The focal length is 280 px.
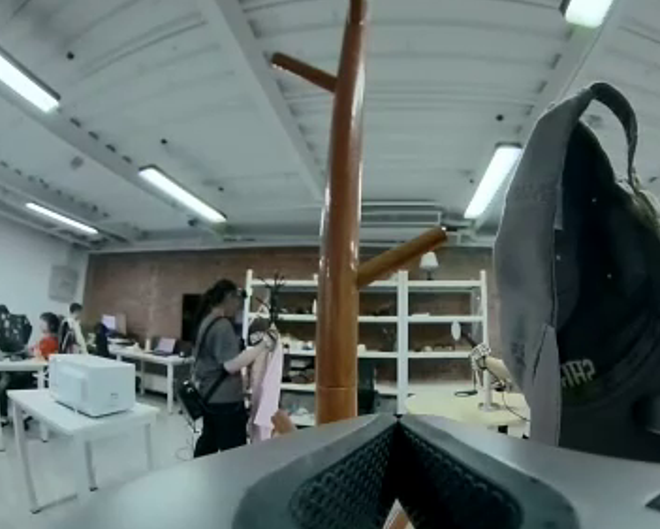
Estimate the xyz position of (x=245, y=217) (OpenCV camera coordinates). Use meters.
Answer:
(-1.225, -0.674, 4.128)

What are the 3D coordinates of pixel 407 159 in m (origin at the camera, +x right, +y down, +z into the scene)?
(0.701, -1.010, 2.539)

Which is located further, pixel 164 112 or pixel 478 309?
pixel 478 309

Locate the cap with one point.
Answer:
(600, 294)

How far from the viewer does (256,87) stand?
1.653 meters

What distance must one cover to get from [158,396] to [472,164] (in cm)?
532.7

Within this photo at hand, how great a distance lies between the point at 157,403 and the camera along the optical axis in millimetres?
3780

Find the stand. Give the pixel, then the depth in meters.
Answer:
[343,213], 0.230 meters

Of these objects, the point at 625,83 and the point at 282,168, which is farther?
the point at 282,168

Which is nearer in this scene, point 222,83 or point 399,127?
point 222,83

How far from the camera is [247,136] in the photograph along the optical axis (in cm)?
241.1

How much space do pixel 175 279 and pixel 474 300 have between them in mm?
4358

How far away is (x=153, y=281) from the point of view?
4.417 m

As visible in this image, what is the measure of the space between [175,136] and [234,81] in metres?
0.931

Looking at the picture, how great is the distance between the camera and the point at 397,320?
120.38 inches

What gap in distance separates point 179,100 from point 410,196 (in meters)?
2.504

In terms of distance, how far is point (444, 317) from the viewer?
3055mm

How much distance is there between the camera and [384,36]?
4.519ft

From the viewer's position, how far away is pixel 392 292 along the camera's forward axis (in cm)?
337.3
